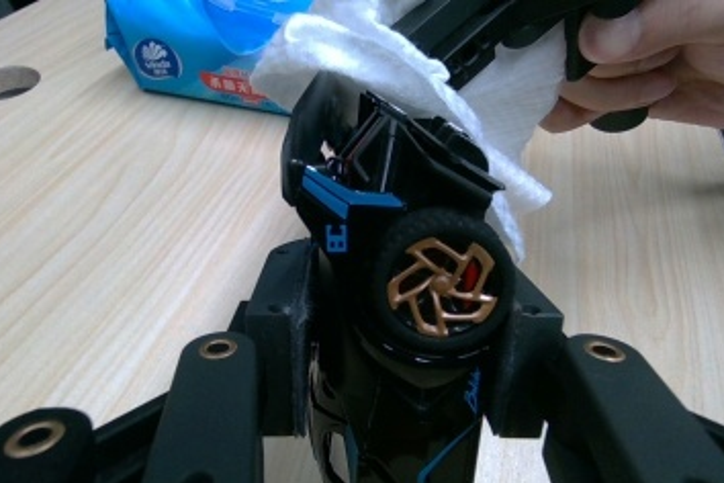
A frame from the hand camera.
Question: Does the blue wipes pack need to move down or up in the image so that it reaches the black tyre? Answer in JSON.
Answer: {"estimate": "down"}

Question: Which horizontal direction does the black tyre take toward the blue wipes pack in this image, right or left? Answer in JSON.
Answer: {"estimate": "left"}

Question: The black tyre wider than 58 millimeters? Answer in JSON.
Answer: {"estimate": false}

Question: To get to the black tyre, which way along the depth axis does the blue wipes pack move, closer to the camera or farther from it? Answer in JSON.
Answer: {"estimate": "closer"}

